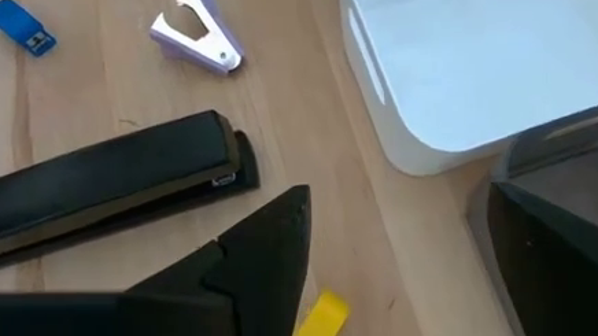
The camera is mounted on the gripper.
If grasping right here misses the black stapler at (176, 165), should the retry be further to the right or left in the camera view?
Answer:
left
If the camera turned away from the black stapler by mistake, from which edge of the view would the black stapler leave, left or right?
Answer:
left
